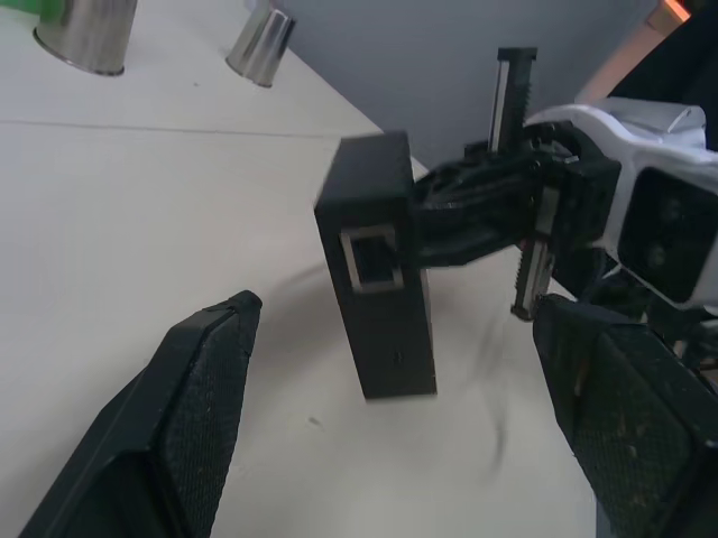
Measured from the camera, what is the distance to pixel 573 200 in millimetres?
153

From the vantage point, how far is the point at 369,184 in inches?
4.34

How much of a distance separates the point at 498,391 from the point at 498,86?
23.3cm

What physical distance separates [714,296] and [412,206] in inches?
4.36

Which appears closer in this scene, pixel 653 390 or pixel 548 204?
pixel 653 390

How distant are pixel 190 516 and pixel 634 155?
0.169m

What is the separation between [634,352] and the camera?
0.068 meters

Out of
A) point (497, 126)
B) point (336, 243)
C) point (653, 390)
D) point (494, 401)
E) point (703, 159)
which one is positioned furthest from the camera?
point (494, 401)

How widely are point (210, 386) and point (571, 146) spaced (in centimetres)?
15.5

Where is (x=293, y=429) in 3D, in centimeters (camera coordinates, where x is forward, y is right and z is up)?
(19.7, -2.9, -7.1)

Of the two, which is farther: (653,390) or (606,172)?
(606,172)

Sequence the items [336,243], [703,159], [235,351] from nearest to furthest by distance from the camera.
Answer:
[235,351] < [336,243] < [703,159]

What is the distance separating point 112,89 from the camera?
323mm

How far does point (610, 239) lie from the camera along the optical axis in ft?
0.550

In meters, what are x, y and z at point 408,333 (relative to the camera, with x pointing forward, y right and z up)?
(0.121, 0.014, -0.017)

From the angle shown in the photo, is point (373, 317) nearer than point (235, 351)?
No

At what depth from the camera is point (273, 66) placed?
51.4cm

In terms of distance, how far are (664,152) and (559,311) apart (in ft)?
0.320

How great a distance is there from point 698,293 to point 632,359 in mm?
104

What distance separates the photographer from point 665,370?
2.54 inches

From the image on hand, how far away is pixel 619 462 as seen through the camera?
69 millimetres

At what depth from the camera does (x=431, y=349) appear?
12.4cm

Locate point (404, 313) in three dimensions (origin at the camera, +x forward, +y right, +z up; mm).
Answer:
(118, 12, -11)
